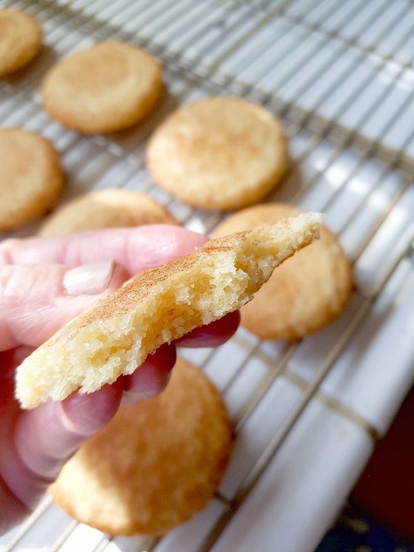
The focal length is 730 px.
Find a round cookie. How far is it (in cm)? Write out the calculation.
Pixel: (150, 461)
Opposite edges: (79, 520), (222, 401)
Size in pixels = sqrt((222 - 79)**2 + (520 - 401)**2) = 186 px
True size ~ 6.1 cm
Depth = focal length * true size / size in pixels = 730 * 6.1 / 186 = 23.9 cm
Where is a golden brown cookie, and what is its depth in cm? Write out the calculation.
Pixel: (157, 310)
Opposite edges: (16, 394), (320, 215)
Size in pixels = sqrt((320 - 16)**2 + (394 - 215)**2) = 353 px
True size ~ 8.2 cm
Depth = focal length * true size / size in pixels = 730 * 8.2 / 353 = 17.0 cm
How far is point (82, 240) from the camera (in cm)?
25.1
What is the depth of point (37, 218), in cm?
30.9
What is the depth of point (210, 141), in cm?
31.4
